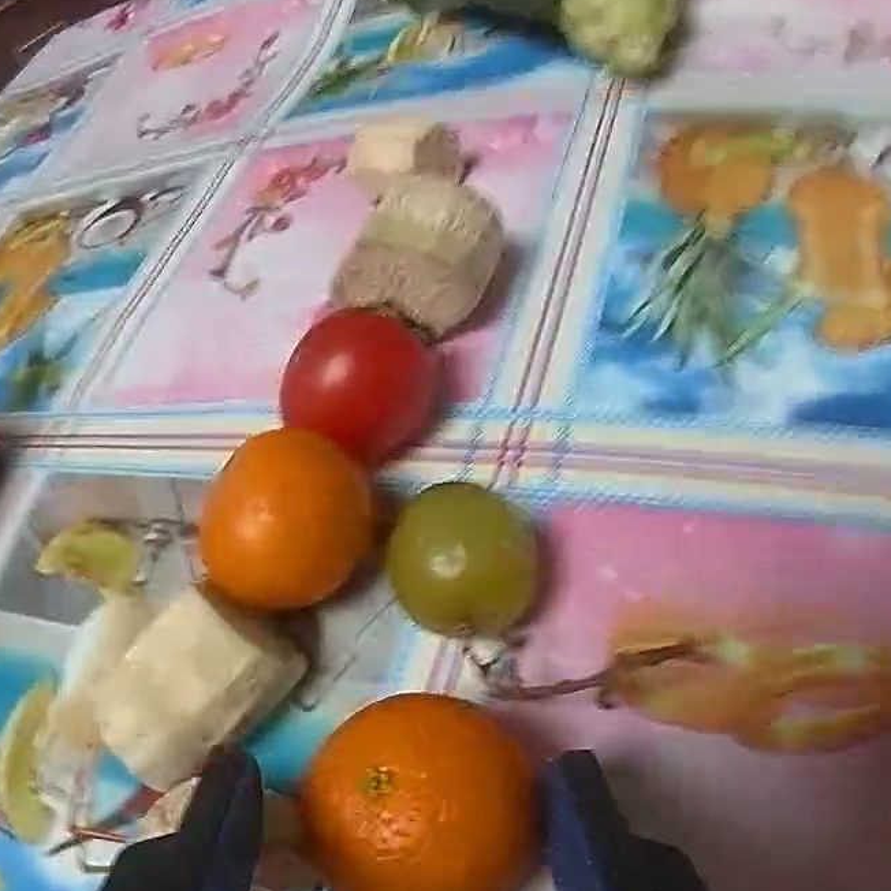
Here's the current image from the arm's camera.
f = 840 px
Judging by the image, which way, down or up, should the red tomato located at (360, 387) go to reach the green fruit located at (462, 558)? Down
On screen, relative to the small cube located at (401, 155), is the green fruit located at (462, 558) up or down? Down
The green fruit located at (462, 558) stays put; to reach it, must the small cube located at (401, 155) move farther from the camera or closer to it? Closer
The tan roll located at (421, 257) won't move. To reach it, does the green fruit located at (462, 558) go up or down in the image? Up
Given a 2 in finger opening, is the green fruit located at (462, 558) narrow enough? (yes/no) Yes
